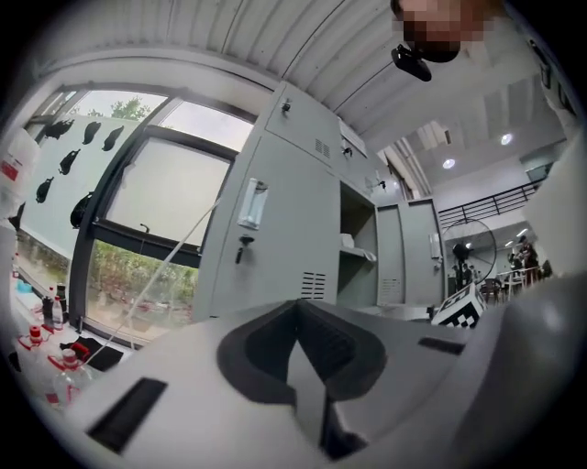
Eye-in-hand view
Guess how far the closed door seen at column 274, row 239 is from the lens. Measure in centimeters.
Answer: 27.3
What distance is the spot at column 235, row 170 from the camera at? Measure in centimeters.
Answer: 25.6
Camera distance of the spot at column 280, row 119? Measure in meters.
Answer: 0.362
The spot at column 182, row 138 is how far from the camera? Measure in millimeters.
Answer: 768
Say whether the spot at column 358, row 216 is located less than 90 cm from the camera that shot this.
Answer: yep
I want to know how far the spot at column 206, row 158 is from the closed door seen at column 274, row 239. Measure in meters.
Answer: 1.081
